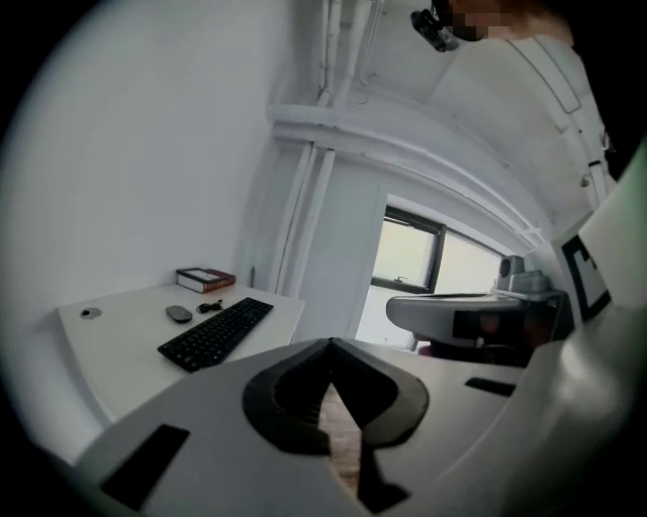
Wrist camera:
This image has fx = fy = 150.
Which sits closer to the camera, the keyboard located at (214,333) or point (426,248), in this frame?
The keyboard located at (214,333).
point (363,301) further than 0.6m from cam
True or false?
True.
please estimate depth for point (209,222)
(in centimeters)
About 71.0cm.
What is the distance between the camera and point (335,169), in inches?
About 52.8in.
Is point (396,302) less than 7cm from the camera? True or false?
False.
